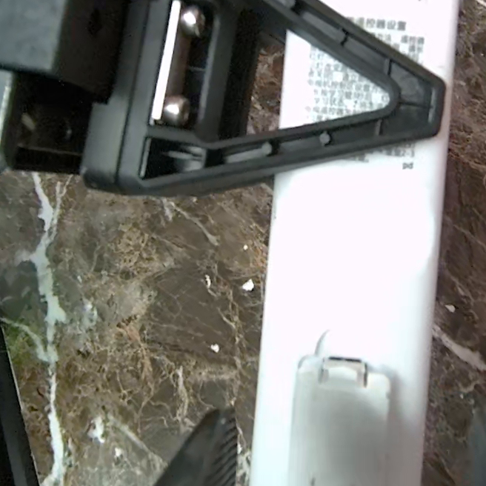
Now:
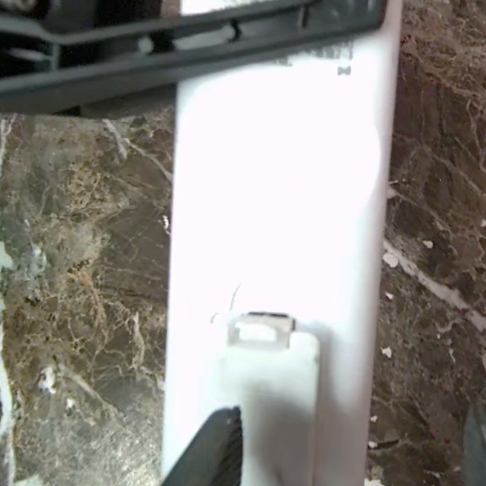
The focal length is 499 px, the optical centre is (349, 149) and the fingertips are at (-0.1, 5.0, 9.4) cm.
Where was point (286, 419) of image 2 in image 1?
[362, 448]
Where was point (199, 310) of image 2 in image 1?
[288, 356]
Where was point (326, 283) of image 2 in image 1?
[391, 334]
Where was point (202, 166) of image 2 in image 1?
[297, 243]
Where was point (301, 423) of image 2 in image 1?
[375, 452]
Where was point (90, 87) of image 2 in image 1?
[223, 180]
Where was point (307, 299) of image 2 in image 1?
[377, 347]
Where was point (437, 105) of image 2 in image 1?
[456, 178]
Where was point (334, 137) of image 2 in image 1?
[404, 222]
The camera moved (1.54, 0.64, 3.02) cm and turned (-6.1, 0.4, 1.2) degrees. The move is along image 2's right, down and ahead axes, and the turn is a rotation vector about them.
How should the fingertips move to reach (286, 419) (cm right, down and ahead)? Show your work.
Match in image 1: (362, 448)
Lens distortion: small
Without the rotation = (362, 448) rotated by (6.1, -0.4, -1.2) degrees = (363, 380)
Shift in x = 363 − 286 = 77 px
Pixels from centre = 363 − 349 = 14 px
Depth = (focal length × move right − pixels from centre × move ahead) ÷ shift = (499 × 1.54 − 14 × 3.02) ÷ 77 = (768.46 − 42.28) ÷ 77 = 726.18 ÷ 77 = 9.4 cm
Right of the camera ≈ -1.2 cm
Down from the camera ≈ 4.8 cm
From the fingertips = (right, down, depth) − fingertips = (-1.2, 4.8, 9.4) − (-0.1, 5.0, 9.4) = (-1.1, -0.2, 0.0) cm
Between the fingers? yes
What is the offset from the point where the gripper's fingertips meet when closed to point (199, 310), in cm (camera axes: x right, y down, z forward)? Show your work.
Match in image 1: (288, 356)
Lens distortion: small
Without the rotation = (288, 356) rotated by (6.1, -0.4, -1.2) degrees = (290, 297)
Shift in x = 290 − 199 = 91 px
Pixels from centre = 290 − 349 = -59 px
Depth = (focal length × move right − pixels from centre × move ahead) ÷ shift = (499 × 1.54 − (-59) × 3.02) ÷ 91 = (768.46 − (-178.18)) ÷ 91 = 946.64 ÷ 91 = 10.4 cm
Right of the camera ≈ -3.1 cm
Down from the camera ≈ 3.1 cm
From the fingertips = (right, down, depth) − fingertips = (-3.1, 3.1, 10.4) − (-0.1, 5.0, 9.4) = (-3.0, -1.9, 1.0) cm
Between the fingers? no
